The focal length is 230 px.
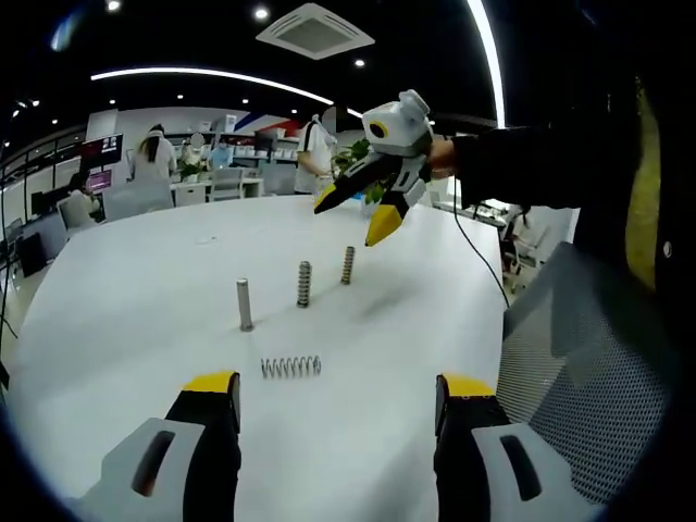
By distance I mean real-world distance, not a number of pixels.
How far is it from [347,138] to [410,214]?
5.53 metres

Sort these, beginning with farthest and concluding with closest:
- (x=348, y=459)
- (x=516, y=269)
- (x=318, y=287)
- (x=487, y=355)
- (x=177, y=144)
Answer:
1. (x=177, y=144)
2. (x=516, y=269)
3. (x=318, y=287)
4. (x=487, y=355)
5. (x=348, y=459)

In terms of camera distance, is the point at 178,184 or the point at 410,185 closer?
the point at 410,185

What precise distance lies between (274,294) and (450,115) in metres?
5.42

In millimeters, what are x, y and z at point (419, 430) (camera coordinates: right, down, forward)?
(59, 124, 140)

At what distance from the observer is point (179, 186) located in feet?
6.82

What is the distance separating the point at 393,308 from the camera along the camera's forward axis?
12.08 inches

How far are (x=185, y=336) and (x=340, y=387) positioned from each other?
6.63 inches

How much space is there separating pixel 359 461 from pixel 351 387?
7.0 centimetres

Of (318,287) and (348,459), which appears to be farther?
(318,287)

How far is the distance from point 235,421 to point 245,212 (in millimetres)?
821

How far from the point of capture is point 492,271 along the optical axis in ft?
1.68

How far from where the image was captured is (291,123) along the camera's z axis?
16.694 ft

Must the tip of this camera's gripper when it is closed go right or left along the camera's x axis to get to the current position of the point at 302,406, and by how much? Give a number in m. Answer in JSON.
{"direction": "left", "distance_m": 0.035}

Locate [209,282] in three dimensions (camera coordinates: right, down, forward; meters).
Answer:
(-0.200, 0.017, 0.303)

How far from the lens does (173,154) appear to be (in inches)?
64.17

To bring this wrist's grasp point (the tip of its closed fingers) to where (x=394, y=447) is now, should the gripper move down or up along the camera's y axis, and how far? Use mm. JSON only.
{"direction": "down", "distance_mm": 68}

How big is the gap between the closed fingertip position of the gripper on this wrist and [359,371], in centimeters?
8.9

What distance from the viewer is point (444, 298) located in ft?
1.15

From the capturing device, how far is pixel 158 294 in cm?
24.8

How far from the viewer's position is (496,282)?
449mm

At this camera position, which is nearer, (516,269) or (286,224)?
(286,224)

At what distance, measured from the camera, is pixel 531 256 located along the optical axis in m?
2.21

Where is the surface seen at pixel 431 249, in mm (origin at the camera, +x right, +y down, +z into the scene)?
(245, -59, 608)

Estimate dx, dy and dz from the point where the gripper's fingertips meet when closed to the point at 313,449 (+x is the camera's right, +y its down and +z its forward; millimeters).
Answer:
(-23, 63, 5)

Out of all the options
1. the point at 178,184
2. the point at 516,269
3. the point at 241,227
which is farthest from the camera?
the point at 516,269

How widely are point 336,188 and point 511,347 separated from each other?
0.34m
